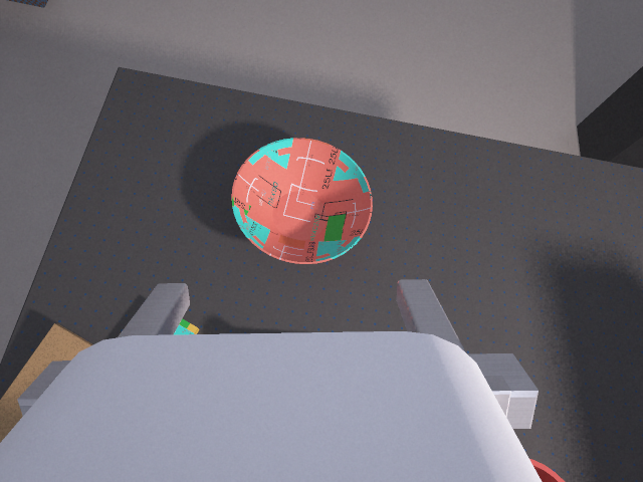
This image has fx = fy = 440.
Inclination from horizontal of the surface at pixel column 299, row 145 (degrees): 53
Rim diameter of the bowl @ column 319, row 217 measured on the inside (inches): 5
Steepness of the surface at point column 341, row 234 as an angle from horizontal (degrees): 46
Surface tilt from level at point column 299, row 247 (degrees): 44
